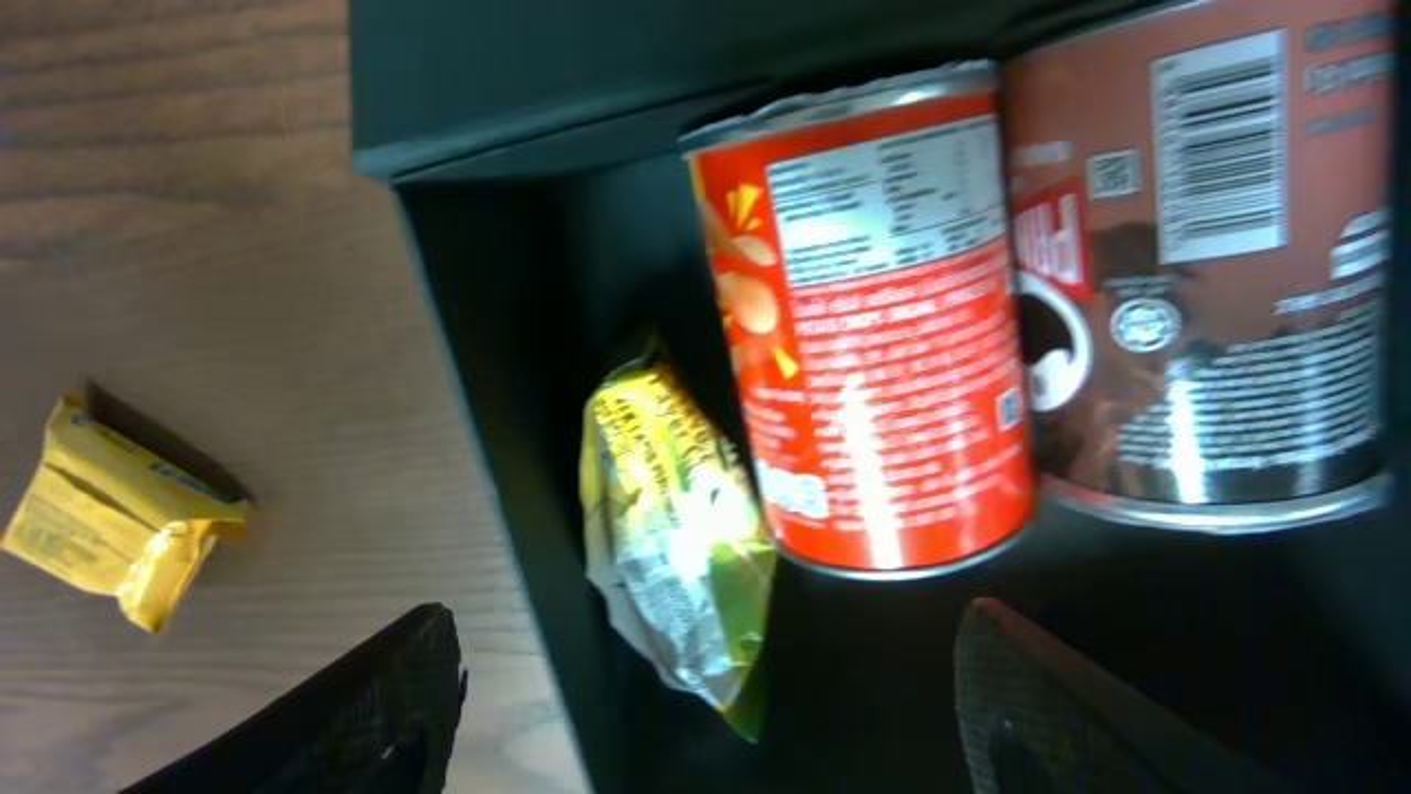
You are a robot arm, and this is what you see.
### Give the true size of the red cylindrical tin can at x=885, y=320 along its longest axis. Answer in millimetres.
99

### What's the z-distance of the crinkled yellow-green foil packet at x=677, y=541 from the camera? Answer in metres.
0.191

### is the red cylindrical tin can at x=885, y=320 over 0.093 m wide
no

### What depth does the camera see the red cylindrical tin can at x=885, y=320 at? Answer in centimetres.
14.0

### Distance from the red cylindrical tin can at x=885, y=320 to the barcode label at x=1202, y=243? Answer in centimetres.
5.8

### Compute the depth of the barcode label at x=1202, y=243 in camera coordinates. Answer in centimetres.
12.9

